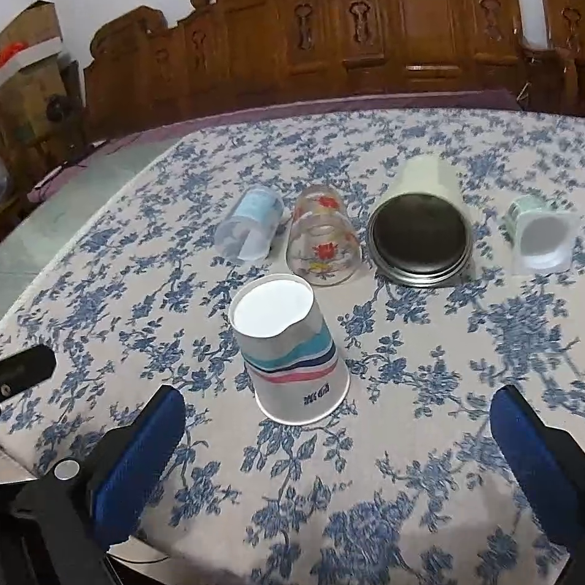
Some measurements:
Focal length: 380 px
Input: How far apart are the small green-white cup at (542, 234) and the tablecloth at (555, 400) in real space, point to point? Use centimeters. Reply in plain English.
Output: ~14.9 cm
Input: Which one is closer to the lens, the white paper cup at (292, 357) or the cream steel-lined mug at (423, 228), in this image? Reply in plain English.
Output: The nearer one is the white paper cup.
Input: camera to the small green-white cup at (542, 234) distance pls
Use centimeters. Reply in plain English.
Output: I'd estimate 29.9 cm.
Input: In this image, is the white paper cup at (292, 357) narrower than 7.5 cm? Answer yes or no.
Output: yes
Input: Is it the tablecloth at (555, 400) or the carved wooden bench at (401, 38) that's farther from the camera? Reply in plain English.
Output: That's the carved wooden bench.
